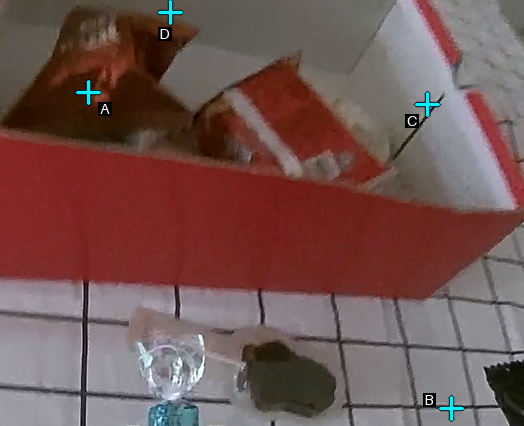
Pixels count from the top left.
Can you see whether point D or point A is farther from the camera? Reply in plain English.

Probably point D.

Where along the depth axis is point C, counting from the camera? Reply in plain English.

About 39.1cm from the camera.

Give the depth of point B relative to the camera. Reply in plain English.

Roughly 34.2cm from the viewpoint.

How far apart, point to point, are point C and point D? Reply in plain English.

It's about 18.3cm.

